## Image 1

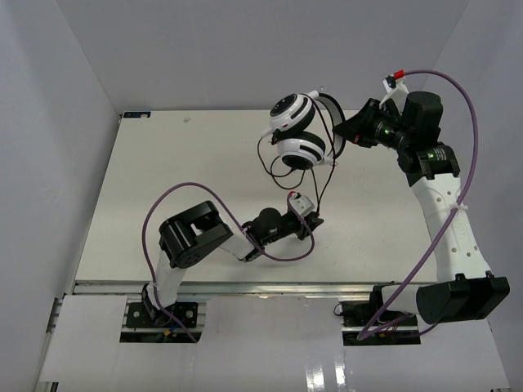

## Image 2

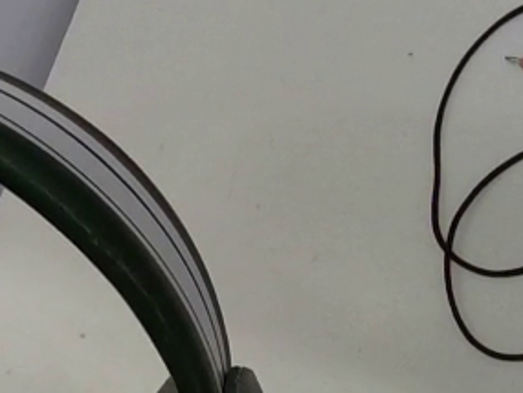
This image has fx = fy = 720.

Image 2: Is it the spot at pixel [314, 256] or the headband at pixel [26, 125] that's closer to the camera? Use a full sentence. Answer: When the spot at pixel [314, 256] and the headband at pixel [26, 125] are compared by distance to the camera, the closer is the headband at pixel [26, 125].
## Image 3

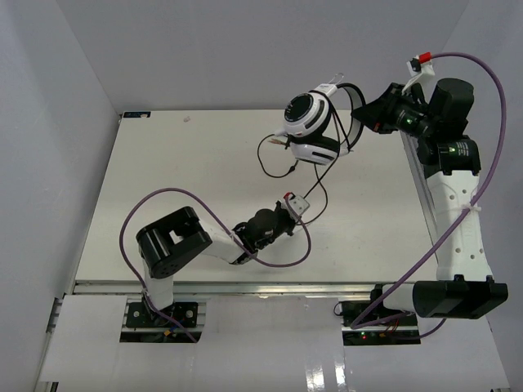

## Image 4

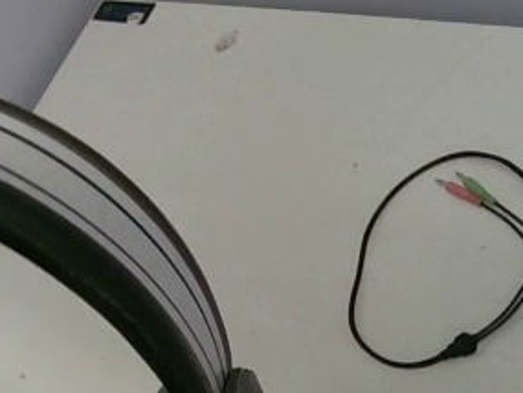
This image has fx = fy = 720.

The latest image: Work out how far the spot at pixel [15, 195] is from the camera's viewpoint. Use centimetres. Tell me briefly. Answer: The depth of the spot at pixel [15, 195] is 9.8 centimeters.
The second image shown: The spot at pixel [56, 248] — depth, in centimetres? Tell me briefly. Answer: The depth of the spot at pixel [56, 248] is 79.7 centimeters.
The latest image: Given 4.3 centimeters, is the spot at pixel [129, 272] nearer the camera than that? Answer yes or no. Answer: No.
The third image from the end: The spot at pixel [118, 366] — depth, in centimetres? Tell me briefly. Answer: The spot at pixel [118, 366] sits 67.4 centimeters from the camera.
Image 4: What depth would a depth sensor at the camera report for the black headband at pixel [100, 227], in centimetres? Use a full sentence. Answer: The camera sees the black headband at pixel [100, 227] at a depth of 10.7 centimeters.
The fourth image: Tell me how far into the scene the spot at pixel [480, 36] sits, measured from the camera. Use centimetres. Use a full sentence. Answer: The spot at pixel [480, 36] is at a depth of 69.6 centimeters.
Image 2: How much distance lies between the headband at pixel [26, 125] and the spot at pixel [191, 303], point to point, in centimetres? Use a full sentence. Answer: A straight line from the headband at pixel [26, 125] to the spot at pixel [191, 303] would be 3.8 centimeters long.
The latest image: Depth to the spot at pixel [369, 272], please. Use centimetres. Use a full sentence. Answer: The camera is separated from the spot at pixel [369, 272] by 61.7 centimeters.
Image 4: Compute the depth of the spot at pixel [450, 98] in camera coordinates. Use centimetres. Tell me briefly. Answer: The depth of the spot at pixel [450, 98] is 67.4 centimeters.
